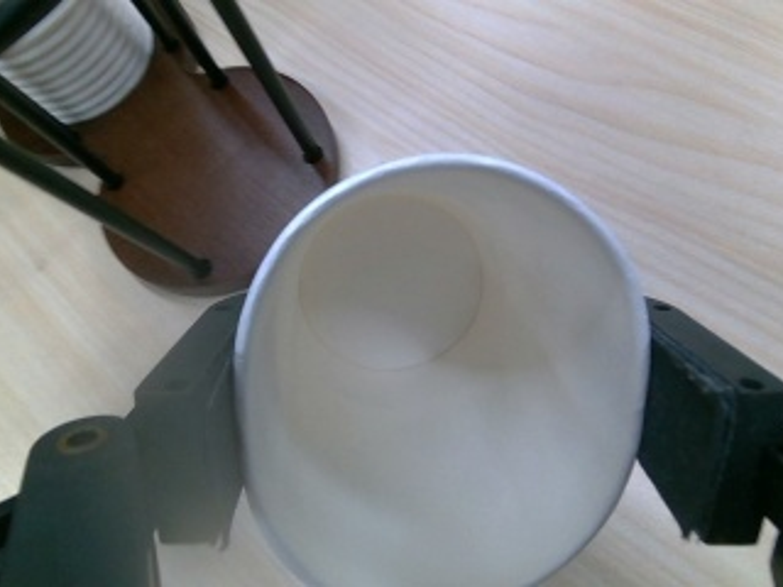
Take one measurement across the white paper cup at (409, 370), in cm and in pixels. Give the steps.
Real span ≈ 6.1 cm
Endpoints: (236, 370), (644, 370)
Apparent span = 644 − 236 = 408 px
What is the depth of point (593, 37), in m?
0.222
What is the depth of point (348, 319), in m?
0.151
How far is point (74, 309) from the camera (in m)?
0.228
